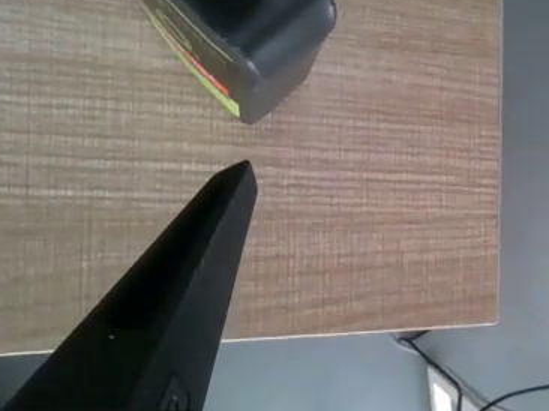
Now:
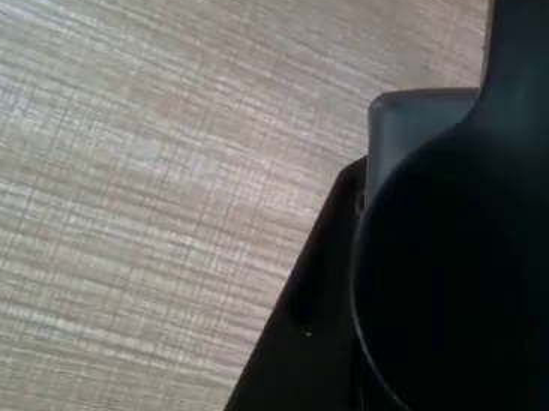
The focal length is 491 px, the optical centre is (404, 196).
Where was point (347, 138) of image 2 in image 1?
out of view
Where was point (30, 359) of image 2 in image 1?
out of view
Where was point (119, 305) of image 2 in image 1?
out of view
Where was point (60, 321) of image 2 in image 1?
out of view
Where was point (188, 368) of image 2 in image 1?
out of view
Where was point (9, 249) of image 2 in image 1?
out of view
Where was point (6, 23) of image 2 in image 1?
out of view
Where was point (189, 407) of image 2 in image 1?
out of view
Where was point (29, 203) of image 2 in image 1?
out of view
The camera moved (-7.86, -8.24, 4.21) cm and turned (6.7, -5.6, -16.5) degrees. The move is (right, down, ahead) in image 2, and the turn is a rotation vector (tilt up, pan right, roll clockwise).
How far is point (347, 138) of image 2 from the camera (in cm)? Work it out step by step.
Match in image 1: out of view, so can't triangulate
Depth by eye ≈ 18.2 cm
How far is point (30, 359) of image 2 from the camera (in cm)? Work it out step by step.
Match in image 1: out of view, so can't triangulate
Depth by eye ≈ 15.6 cm
